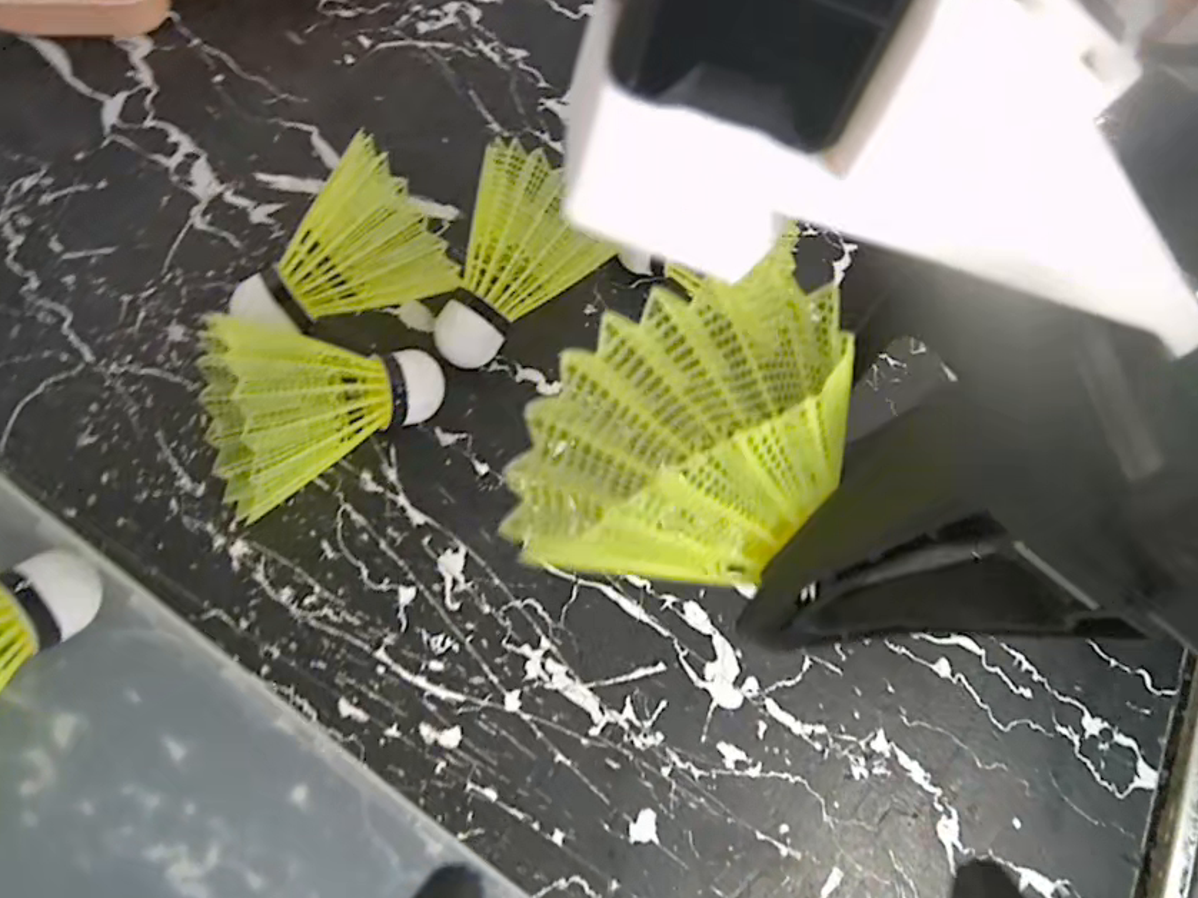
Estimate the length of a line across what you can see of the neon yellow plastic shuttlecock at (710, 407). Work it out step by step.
True span ~ 6.0 cm
Edge pixels: (554, 391), (846, 422)
Span in the image = sqrt((846 - 554)**2 + (422 - 391)**2) = 294 px
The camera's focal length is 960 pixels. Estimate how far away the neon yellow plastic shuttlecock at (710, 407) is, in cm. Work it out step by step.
Distance = focal length * true span / span in the image = 960 * 6.0 / 294 = 19.6 cm
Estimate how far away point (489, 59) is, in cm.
44.4
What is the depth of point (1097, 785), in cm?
39.0
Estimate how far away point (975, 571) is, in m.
0.16
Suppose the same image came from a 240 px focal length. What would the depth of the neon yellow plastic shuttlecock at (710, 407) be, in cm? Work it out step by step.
Distance = focal length * true span / span in the image = 240 * 6.0 / 294 = 4.9 cm
